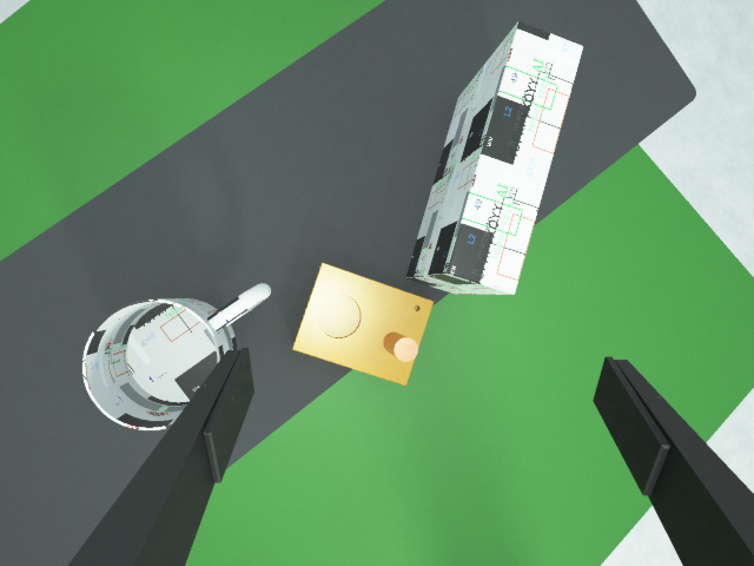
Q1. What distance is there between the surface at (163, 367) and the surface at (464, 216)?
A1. 226 mm

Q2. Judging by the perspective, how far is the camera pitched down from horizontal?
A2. 82 deg

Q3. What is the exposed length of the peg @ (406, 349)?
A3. 44 mm

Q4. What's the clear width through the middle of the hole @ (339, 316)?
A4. 31 mm

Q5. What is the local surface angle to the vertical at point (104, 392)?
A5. 0 deg

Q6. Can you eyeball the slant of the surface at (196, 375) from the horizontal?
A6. 0 deg

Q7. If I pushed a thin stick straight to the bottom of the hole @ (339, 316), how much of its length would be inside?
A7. 7 mm

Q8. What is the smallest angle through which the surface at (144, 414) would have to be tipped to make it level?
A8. 90 deg

